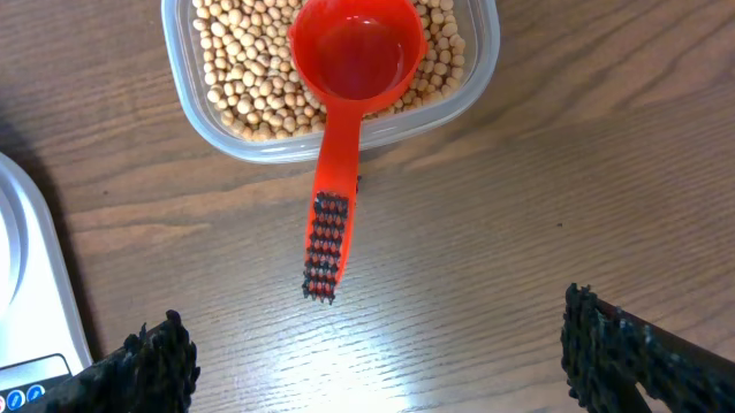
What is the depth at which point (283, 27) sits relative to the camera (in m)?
0.20

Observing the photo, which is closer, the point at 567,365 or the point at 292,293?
the point at 567,365

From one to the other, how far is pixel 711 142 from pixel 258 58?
29.2cm

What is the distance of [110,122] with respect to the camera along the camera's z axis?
0.832 ft

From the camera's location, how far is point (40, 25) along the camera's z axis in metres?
0.25

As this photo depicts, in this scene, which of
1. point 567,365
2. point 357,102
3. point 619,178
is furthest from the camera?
point 619,178

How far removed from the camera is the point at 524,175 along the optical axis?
0.820ft

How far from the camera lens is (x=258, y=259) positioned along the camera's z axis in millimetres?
254

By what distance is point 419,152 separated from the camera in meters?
0.25

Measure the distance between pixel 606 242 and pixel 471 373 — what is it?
126 millimetres

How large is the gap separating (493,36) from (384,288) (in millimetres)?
164

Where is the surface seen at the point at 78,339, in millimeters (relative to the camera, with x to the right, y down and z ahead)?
(-189, 88, 242)

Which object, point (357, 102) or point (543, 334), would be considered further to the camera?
point (543, 334)

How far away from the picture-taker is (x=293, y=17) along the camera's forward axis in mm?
199

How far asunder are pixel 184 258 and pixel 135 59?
0.462ft

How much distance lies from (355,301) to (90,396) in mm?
199

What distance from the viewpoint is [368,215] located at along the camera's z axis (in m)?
0.25

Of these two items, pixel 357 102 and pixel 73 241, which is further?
pixel 73 241

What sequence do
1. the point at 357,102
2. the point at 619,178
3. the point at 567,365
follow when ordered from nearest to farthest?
the point at 567,365
the point at 357,102
the point at 619,178

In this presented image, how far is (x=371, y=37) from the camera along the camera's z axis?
0.20 metres

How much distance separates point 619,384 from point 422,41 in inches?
6.09

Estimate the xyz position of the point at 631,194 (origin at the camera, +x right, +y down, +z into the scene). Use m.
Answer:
(0.176, -0.008, 0.249)

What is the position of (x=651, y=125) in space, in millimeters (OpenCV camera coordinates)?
(189, -54, 247)
